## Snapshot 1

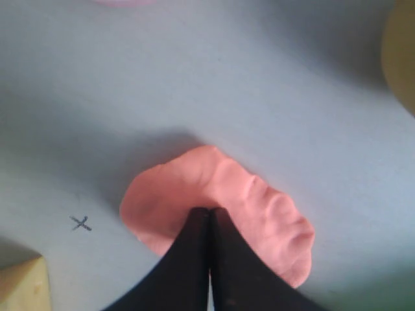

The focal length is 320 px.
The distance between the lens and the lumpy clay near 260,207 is 5.1 inches.
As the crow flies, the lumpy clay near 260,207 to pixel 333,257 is 1.8 inches.
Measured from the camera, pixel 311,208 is 5.5 inches away.
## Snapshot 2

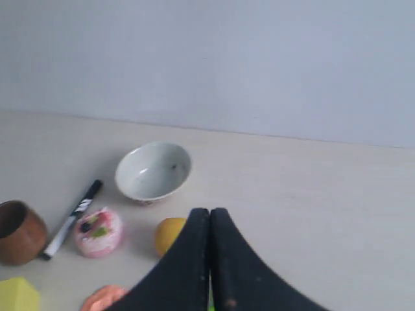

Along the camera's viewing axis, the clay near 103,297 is 17.2 inches out.
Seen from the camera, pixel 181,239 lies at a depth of 3.6 inches.
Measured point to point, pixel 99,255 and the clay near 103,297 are 2.6 inches apart.
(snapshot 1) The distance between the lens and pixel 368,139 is 5.2 inches.
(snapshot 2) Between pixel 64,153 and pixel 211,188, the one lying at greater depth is pixel 64,153.
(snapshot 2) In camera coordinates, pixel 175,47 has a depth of 21.6 inches.
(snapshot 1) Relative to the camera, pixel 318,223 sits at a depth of 5.5 inches.
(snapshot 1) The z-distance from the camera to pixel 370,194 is 5.4 inches.
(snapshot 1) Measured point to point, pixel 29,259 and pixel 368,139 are 6.2 inches apart.
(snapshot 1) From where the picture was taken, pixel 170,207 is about 5.0 inches away.
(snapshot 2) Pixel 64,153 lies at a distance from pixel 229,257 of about 25.6 inches.
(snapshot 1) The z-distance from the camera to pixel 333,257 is 5.7 inches.
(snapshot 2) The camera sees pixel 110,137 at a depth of 26.9 inches.
